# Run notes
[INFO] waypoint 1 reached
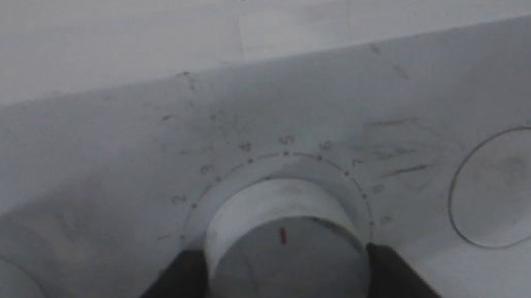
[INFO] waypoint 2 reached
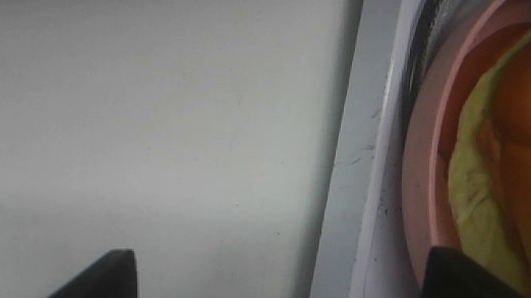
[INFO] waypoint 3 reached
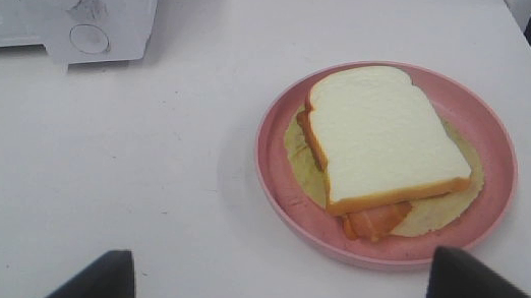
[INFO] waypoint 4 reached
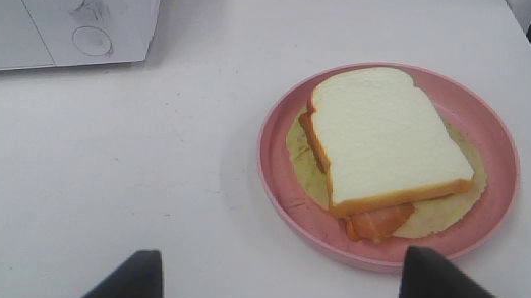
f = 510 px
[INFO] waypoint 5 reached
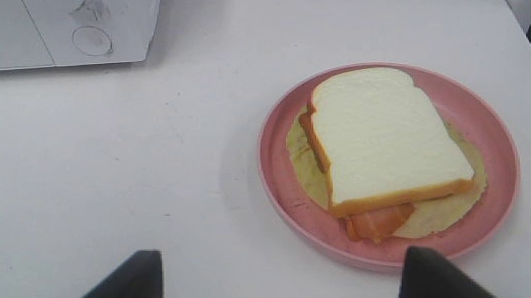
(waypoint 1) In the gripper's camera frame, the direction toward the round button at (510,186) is up.
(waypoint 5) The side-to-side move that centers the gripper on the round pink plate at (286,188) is 1.0 cm right.
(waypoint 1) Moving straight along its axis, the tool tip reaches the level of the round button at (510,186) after 2.1 cm.
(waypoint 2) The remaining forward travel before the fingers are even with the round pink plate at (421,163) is 8.9 cm.
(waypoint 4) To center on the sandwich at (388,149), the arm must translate right.
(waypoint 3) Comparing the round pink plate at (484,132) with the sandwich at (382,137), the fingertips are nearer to the sandwich.
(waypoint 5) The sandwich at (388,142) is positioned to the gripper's right.
